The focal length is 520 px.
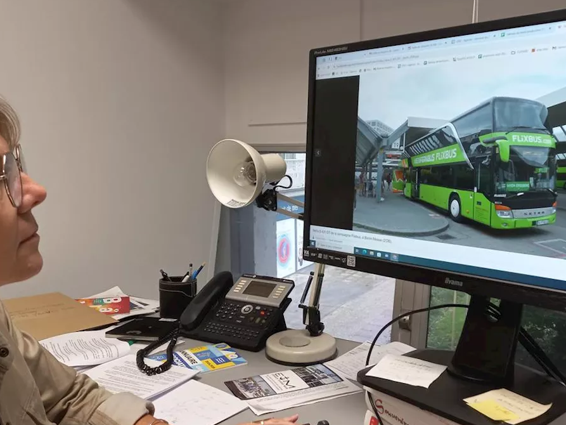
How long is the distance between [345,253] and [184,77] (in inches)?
72.6

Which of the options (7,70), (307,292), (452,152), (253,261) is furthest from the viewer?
(253,261)

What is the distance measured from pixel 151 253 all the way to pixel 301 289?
3.37 feet

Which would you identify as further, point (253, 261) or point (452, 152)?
point (253, 261)

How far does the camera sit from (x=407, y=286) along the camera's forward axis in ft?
6.94

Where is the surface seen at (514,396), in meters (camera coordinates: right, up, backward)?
(0.35, -0.28, -0.76)

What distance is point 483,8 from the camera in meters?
1.92

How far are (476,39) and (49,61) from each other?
1.75m

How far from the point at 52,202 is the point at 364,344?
142 centimetres

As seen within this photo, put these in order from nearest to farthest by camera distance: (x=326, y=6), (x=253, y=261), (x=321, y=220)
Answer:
1. (x=321, y=220)
2. (x=326, y=6)
3. (x=253, y=261)

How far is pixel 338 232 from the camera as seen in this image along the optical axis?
1.04 m

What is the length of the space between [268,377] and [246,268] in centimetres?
179

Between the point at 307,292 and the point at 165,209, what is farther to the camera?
the point at 165,209

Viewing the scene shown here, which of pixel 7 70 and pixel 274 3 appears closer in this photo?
pixel 7 70

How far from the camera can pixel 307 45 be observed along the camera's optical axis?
245 cm

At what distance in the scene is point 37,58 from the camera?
2.02 m

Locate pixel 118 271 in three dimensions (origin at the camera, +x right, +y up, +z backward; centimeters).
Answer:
(-75, -27, -237)

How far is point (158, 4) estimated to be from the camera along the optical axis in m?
2.45

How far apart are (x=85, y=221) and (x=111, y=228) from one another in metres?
0.14

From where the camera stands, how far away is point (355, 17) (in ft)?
7.46

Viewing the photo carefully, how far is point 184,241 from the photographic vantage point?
2.69 m

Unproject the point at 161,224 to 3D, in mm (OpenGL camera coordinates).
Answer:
(-599, -62, -2558)

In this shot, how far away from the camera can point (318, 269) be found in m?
1.28
